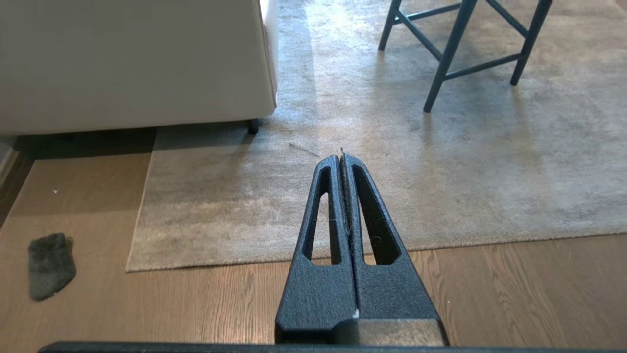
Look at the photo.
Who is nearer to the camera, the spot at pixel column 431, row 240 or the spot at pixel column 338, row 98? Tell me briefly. the spot at pixel column 431, row 240
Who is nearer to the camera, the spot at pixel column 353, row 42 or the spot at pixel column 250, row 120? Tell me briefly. the spot at pixel column 250, row 120
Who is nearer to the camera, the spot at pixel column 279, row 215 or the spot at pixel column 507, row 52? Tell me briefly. the spot at pixel column 279, row 215
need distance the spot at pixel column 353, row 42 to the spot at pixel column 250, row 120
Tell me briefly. Around 0.595 meters.
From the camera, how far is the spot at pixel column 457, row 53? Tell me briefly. I'd say 1.259 meters.
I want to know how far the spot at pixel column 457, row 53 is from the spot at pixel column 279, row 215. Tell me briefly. Somewhere around 0.970 meters.
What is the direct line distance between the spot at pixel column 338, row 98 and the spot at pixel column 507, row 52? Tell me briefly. ~0.730 meters
